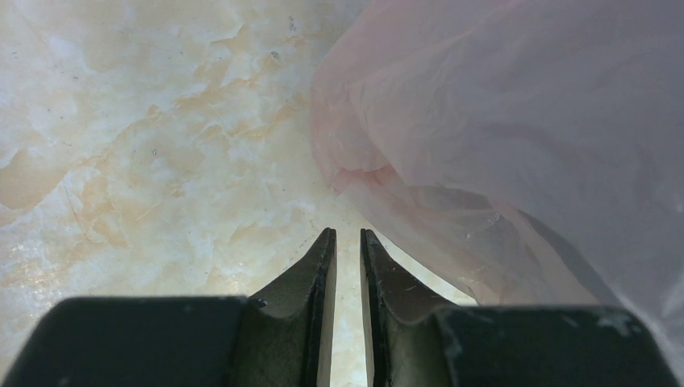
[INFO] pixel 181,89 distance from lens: 22.0 cm
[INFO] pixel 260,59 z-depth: 23.8 cm
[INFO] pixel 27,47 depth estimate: 19.0 cm
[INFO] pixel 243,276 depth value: 23.9 cm
